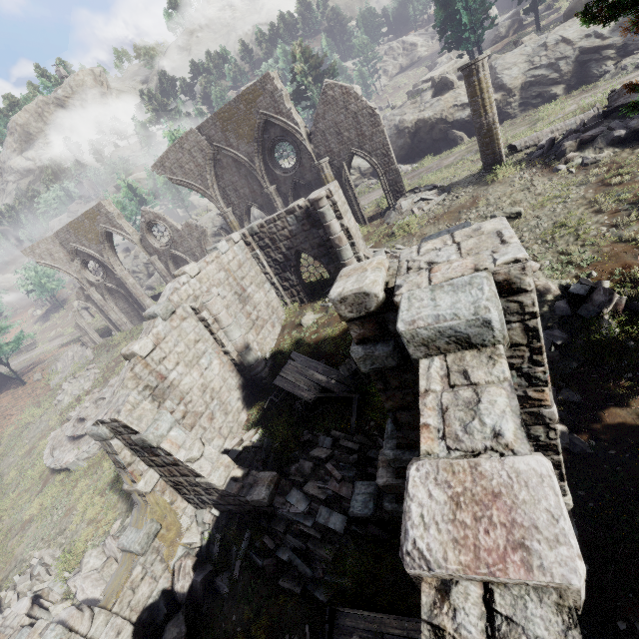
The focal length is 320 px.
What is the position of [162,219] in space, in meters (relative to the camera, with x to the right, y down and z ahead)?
(-11.65, -7.43, 23.67)

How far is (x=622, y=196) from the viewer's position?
10.6m

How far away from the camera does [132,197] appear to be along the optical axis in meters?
58.9

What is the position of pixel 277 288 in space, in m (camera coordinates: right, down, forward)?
(-2.19, -1.62, 16.47)

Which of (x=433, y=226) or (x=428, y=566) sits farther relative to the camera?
(x=433, y=226)

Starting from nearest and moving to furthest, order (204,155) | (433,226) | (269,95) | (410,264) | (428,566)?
(428,566) → (410,264) → (433,226) → (269,95) → (204,155)

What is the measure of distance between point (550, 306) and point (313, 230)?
944 centimetres

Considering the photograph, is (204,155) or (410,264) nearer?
(410,264)

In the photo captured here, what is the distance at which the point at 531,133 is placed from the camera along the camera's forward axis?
17.6 meters

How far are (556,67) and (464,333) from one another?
3055 centimetres

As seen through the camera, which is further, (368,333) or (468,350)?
(368,333)

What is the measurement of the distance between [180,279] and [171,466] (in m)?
6.31

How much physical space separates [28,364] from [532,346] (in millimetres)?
49264

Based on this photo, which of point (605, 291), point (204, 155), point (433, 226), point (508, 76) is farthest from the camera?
point (508, 76)

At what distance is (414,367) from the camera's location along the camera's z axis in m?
4.37

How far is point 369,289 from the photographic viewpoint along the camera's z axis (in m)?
3.75

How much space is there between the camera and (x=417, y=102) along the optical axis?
95.1 feet

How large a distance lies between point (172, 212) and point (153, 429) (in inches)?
3106

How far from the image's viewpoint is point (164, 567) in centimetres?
893

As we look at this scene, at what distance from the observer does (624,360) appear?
7098mm

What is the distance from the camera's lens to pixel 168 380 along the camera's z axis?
1030 centimetres

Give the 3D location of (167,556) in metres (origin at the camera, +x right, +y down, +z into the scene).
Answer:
(-4.32, 6.73, 9.06)

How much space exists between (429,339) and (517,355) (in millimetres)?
1620
